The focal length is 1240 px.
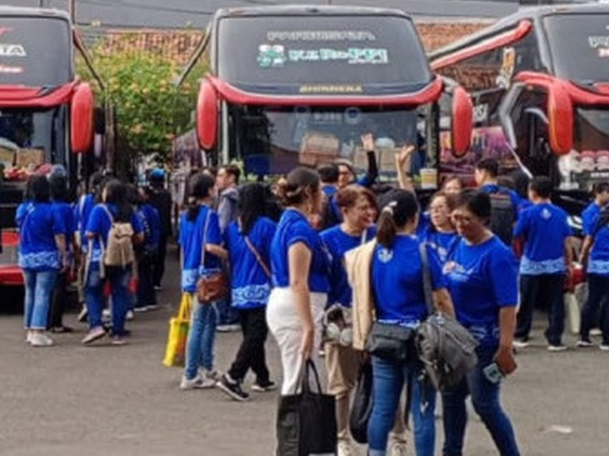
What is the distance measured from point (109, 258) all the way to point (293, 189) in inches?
194

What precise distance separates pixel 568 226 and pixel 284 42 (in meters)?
4.21

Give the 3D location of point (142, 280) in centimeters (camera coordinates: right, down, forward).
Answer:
(-200, 65, 1523)

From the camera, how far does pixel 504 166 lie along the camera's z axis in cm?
1588

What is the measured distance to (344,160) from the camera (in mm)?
13868

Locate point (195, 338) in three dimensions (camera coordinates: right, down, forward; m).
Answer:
(-0.85, 0.87, 9.67)

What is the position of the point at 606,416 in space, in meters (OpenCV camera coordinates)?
(2.13, 1.34, 9.00)

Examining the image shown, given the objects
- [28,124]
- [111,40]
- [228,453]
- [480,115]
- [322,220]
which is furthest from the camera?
[111,40]

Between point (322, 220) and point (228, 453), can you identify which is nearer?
point (228, 453)

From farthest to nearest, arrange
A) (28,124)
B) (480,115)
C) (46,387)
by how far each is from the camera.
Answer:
1. (480,115)
2. (28,124)
3. (46,387)

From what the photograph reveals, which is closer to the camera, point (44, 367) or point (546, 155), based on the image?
point (44, 367)

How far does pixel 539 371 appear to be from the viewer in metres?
10.8

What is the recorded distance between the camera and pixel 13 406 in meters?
8.97

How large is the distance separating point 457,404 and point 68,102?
7.98 m

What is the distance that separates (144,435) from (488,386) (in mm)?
2504

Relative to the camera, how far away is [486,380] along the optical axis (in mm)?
6745

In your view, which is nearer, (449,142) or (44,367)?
(44,367)

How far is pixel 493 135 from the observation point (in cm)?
1685

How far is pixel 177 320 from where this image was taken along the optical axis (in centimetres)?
1050

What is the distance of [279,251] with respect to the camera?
7.06 meters

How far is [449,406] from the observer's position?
7.09m

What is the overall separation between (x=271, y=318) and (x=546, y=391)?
359 cm

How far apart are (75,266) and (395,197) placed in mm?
7758
